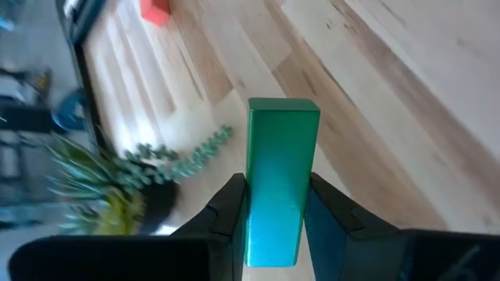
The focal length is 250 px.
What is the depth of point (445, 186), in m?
0.165
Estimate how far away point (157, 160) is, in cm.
33.0
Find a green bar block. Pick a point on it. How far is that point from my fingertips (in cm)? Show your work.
Where the fingertips would meet: pixel (275, 187), depth: about 11.0 cm
Green bar block: pixel (283, 118), depth: about 8.3 cm
Ahead = object depth - fingertip depth = 8.3 - 11.0 = -2.7 cm
Right of the fingertips: about 0.1 cm
Down from the fingertips: about -2.7 cm
Distance = sqrt(ahead^2 + right^2 + down^2) = sqrt((-2.7)^2 + 0.1^2 + (-2.7)^2) = 3.8 cm
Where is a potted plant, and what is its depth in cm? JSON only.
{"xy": [119, 190], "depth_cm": 27.2}
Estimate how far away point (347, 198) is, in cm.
8.1
